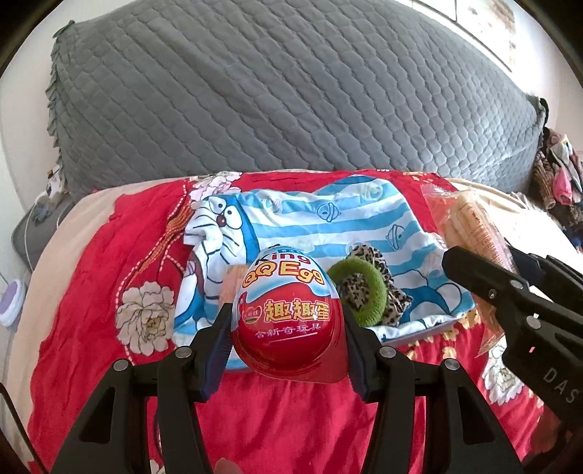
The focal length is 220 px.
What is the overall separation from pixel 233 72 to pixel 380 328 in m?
0.535

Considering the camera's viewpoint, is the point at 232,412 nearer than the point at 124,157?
Yes

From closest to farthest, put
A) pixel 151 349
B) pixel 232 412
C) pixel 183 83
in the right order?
pixel 232 412 < pixel 151 349 < pixel 183 83

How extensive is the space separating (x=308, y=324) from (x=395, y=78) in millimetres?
628

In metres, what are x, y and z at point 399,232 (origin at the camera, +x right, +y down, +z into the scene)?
(0.163, -0.025, 0.302)

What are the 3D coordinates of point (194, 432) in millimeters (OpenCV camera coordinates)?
(-25, 48, 41)

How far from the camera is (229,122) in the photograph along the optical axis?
0.439 metres

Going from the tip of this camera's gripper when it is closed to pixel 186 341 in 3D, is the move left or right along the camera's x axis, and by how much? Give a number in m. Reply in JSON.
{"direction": "left", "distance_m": 0.083}

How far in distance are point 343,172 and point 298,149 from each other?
0.120 metres

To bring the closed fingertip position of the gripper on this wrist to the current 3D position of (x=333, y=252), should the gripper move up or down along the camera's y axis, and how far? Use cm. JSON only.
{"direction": "up", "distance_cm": 3.1}

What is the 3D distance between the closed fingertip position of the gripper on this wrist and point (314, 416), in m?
0.124

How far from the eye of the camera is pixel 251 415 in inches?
6.45

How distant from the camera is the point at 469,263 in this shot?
0.088 m

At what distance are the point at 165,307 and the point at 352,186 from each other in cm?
31.1

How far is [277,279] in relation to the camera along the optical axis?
3.53 inches

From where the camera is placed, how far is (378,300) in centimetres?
19.8

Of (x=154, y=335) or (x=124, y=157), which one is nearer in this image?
(x=154, y=335)

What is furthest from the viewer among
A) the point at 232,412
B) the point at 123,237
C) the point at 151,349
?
the point at 123,237

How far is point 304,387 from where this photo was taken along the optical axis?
7.27 inches

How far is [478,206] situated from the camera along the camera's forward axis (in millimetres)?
92

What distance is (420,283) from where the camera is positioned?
0.803 feet

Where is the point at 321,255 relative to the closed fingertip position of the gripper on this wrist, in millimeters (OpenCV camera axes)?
(44, -27, 165)

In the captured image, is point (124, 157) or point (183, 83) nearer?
point (183, 83)

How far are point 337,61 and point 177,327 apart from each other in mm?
586

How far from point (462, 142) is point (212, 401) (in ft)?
2.956

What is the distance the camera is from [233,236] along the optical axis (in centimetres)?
30.0

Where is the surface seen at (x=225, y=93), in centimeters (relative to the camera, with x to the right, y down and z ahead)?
(-14.0, -34.4, 39.3)
